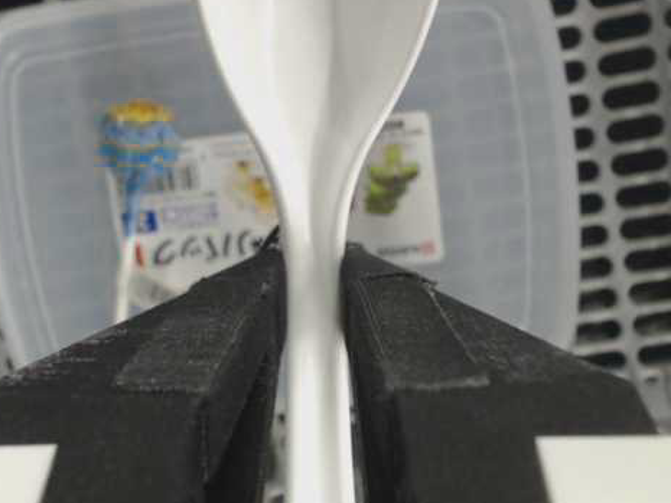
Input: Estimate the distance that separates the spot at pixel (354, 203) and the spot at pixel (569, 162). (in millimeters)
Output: ~75 mm
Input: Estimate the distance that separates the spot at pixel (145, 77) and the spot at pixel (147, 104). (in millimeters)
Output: ~21 mm
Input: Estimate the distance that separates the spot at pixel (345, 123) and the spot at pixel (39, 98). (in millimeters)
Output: ~188 mm
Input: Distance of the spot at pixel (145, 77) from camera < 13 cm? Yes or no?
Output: no
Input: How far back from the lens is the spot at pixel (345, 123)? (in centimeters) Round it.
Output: ~17 cm
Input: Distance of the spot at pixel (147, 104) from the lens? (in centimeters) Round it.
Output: ~30 cm
